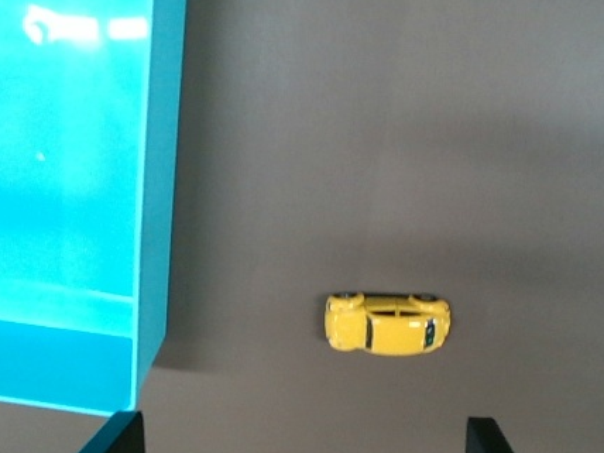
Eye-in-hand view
Approaching the smooth teal plastic bin near (x=33, y=26): gripper down or up in the image?
=> Up
Determine if the yellow beetle car sits right or left of the smooth teal plastic bin near (x=33, y=26) in the picture.
=> Right
For the smooth teal plastic bin near (x=33, y=26) to reach the yellow beetle car, which vertical direction in the image does it need to move?
=> Down
Does 200 mm of forward motion overshoot the yellow beetle car, in terms of where the gripper's fingertips end up?
=> No
Suppose the gripper extends 400 mm forward. Do the fingertips end up short of the point level with the smooth teal plastic bin near (x=33, y=26)?
=> No
